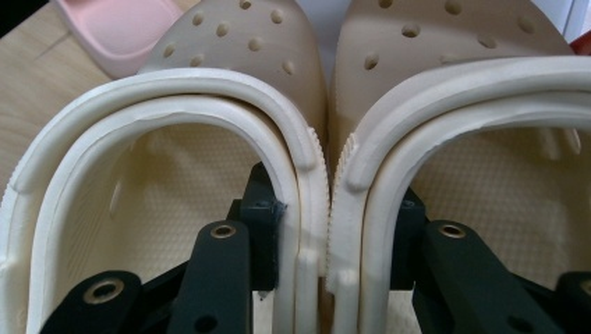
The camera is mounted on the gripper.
Operator: What depth would a depth sensor at the camera report for the point at (357,157), in centimetres? Answer in JSON.
Robot: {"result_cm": 6.8}
Operator: distance camera the point at (283,160)
Report lengths in centimetres. Answer in JSON.
Robot: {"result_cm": 7.7}
Operator: Give me the depth of the point at (57,196). Report lengths in centimetres. Answer in JSON.
Robot: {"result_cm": 8.7}
